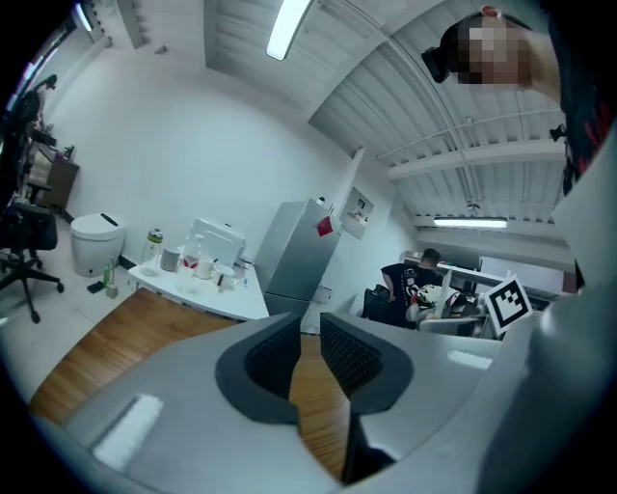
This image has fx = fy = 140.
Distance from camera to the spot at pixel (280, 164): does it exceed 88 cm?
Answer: yes
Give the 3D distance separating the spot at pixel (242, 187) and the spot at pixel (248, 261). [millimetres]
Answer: 815
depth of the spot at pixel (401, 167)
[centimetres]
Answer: 198
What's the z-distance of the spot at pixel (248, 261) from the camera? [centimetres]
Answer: 138
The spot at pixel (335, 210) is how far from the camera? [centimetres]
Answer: 194
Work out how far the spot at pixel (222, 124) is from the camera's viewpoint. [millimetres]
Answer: 1216
